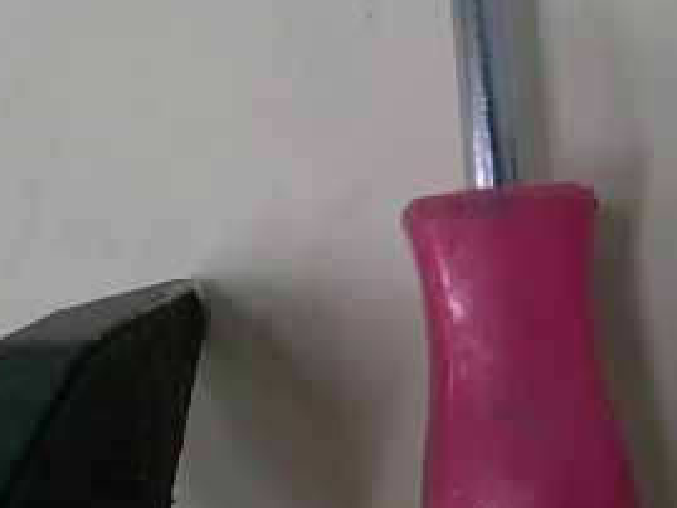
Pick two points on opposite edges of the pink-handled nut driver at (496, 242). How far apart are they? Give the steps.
Real size ≈ 1.7 cm
Edge pixels: (412, 249), (593, 234)
Size in pixels = √((593 - 412)² + (249 - 234)²) = 182 px
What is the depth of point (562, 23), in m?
0.103
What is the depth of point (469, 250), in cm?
9.0
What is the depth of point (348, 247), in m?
0.102
